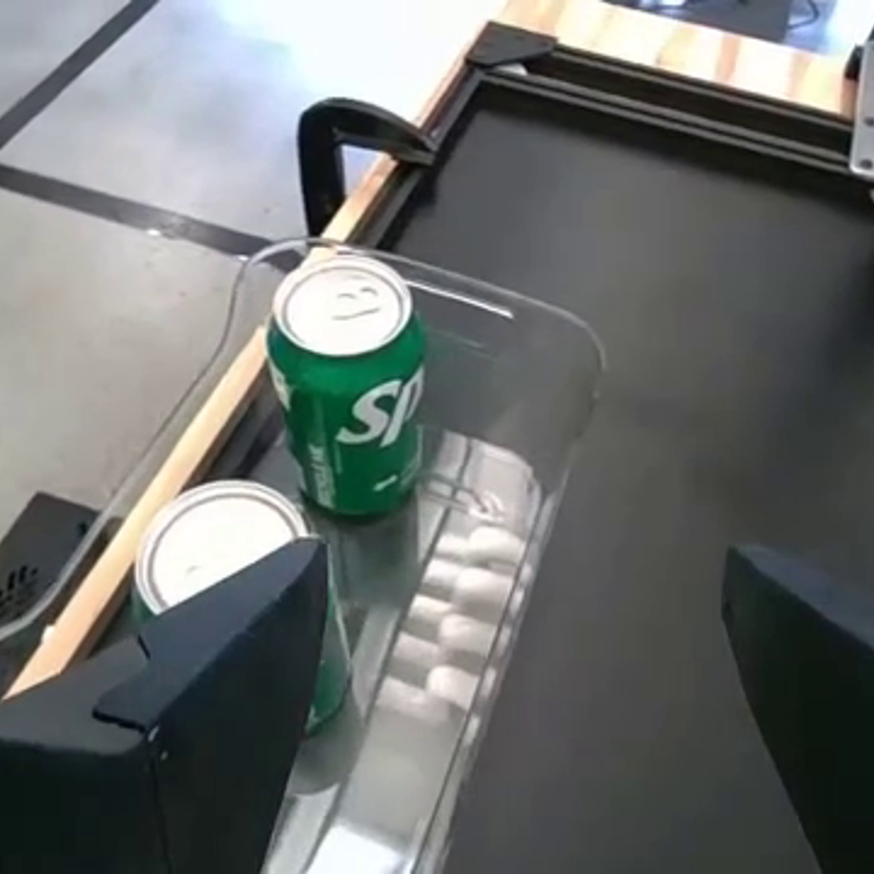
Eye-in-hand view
Operator: How far must I push the gripper forward so the fingertips line up with the bin at (x=498, y=547)?
[1] 51.1 cm
[2] 26.0 cm
Robot: [2]
